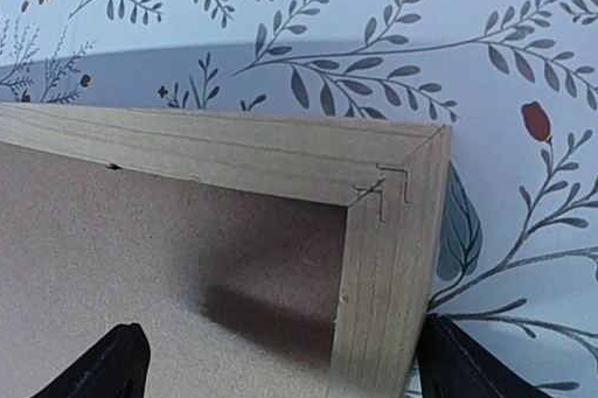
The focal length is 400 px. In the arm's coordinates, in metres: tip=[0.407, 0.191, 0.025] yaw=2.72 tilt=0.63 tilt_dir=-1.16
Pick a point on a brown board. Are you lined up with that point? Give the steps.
Brown board: pixel (48, 249)
Spot straight below the gripper: (298, 328)
Offset right in the picture ≈ -0.114 m
Offset up in the picture ≈ 0.006 m
Picture right, in the arm's axes = (cos(yaw), sin(yaw)) = (cos(2.72), sin(2.72)) = (-0.912, 0.409)
Picture up, in the arm's axes = (-sin(yaw), cos(yaw)) = (-0.409, -0.912)
Move = offset right × picture right + offset up × picture up = -0.114 × (-0.912, 0.409) + 0.006 × (-0.409, -0.912) = (0.102, -0.052) m
Target = tip + move = (0.407, 0.191) + (0.102, -0.052) = (0.509, 0.139) m
Length of the move = √(0.102² + (-0.052)²) = 0.114 m
Lined up (within 0.02 m)? 0.114 ≥ 0.02, so no
